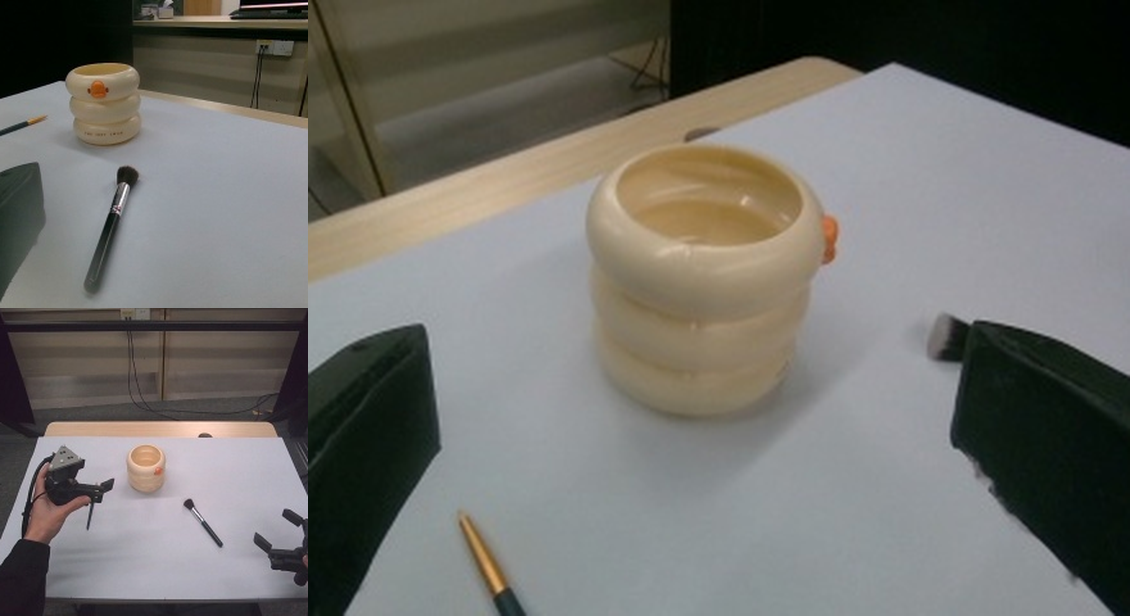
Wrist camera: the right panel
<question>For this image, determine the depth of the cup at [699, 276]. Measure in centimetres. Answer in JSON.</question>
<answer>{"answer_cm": 20.6}</answer>
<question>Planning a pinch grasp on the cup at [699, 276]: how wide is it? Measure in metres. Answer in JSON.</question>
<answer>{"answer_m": 0.100}</answer>
